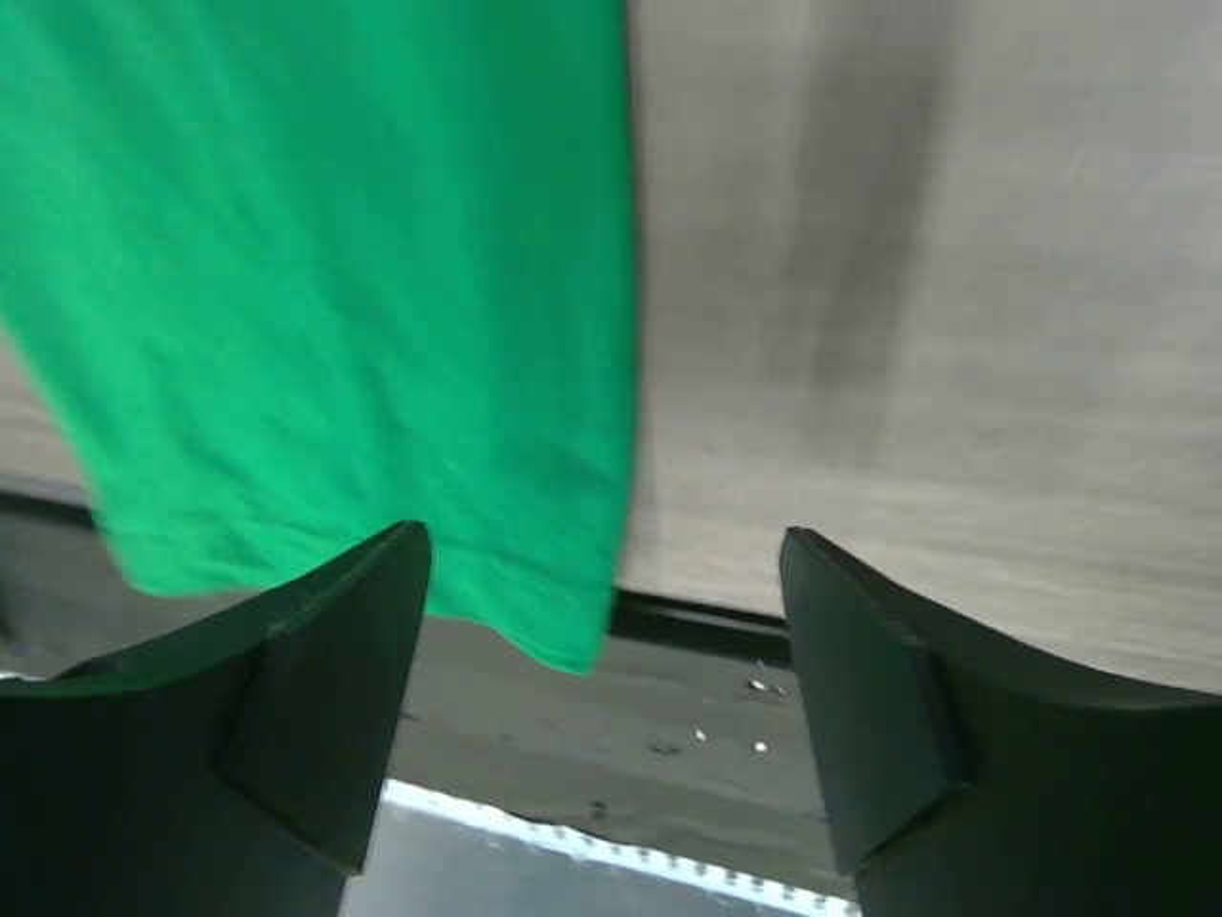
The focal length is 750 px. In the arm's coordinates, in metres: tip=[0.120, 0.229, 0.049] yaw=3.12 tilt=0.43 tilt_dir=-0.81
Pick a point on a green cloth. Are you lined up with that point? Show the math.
Green cloth: pixel (319, 285)
Going straight down, the gripper lands at: (650, 453)
Offset right in the image ≈ -0.081 m
Offset up in the image ≈ 0.033 m
Image right, in the arm's axes = (cos(yaw), sin(yaw)) = (cos(3.12), sin(3.12)) = (-1.000, 0.022)
Image up, in the arm's axes = (-sin(yaw), cos(yaw)) = (-0.022, -1.000)
Move = offset right · image right + offset up · image up = -0.081 · (-1.000, 0.022) + 0.033 · (-0.022, -1.000) = (0.080, -0.035) m
New position = tip + move = (0.120, 0.229) + (0.080, -0.035) = (0.200, 0.194) m
Distance to move = √(0.080² + (-0.035)²) = 0.087 m
Lined up (within 0.02 m)? 0.087 ≥ 0.02, so no
